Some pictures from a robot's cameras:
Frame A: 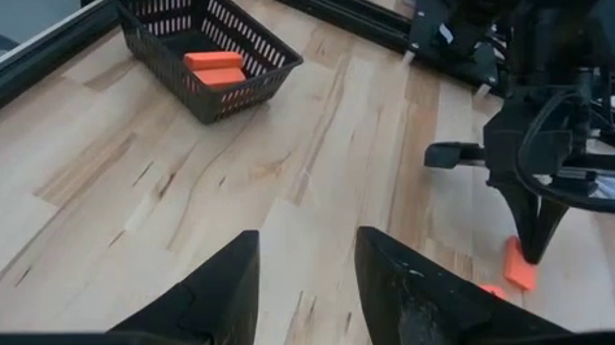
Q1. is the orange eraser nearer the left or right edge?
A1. right

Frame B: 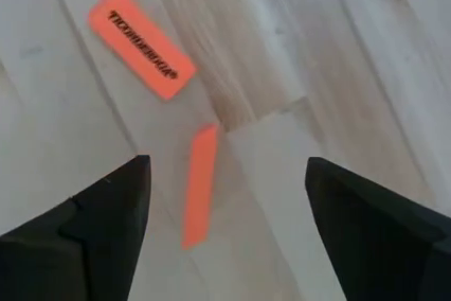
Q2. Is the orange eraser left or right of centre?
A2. left

